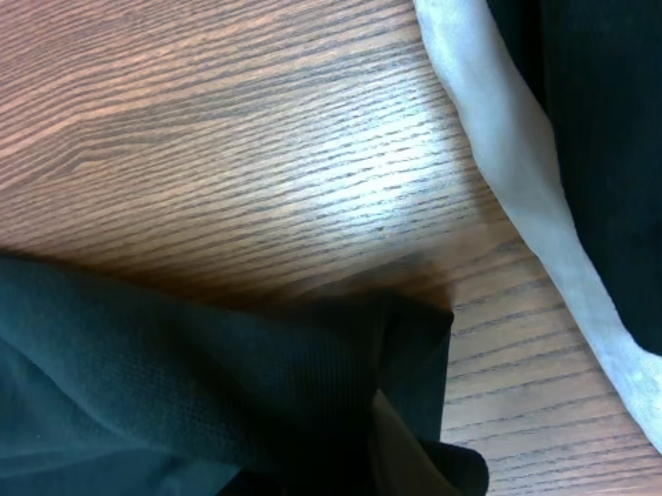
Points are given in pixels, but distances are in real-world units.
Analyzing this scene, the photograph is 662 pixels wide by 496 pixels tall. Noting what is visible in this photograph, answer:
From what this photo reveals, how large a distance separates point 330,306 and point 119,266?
0.364 feet

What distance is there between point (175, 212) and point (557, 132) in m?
0.173

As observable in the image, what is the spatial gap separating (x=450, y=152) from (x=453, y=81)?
0.187 ft

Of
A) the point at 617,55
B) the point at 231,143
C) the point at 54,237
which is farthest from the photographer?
the point at 54,237

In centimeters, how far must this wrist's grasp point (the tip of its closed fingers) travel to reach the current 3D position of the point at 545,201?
8.6

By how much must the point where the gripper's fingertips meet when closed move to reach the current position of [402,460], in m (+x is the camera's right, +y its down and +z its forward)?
(0.008, -0.005, -0.034)

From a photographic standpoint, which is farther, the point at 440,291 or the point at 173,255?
the point at 173,255

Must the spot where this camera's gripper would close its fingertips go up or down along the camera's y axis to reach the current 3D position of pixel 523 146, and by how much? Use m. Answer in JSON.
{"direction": "up", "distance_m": 0.063}

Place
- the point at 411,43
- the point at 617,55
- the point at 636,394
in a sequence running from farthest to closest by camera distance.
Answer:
the point at 411,43
the point at 636,394
the point at 617,55

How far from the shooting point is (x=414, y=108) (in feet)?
0.622

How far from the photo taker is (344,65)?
194 millimetres

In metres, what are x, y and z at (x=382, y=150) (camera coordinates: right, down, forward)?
(0.023, -0.042, 0.194)

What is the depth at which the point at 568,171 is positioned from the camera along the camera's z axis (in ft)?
0.343

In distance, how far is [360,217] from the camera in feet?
0.654

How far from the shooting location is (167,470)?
235 mm

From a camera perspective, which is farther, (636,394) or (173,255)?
(173,255)

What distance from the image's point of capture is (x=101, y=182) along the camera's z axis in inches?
8.87

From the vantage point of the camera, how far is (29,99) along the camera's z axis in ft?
0.751

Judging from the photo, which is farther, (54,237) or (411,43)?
(54,237)

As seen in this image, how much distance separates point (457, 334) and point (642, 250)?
0.352 ft

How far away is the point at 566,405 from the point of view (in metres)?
0.189

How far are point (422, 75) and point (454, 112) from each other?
0.82 inches

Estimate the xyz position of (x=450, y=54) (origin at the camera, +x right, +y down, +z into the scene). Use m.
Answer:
(0.035, -0.056, 0.129)

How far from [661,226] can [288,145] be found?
14.9 cm

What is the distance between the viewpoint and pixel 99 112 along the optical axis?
0.221 meters

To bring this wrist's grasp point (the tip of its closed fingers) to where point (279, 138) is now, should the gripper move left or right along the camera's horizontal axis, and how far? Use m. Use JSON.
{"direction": "left", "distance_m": 0.025}

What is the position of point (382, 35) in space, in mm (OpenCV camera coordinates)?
(22, -91, 189)
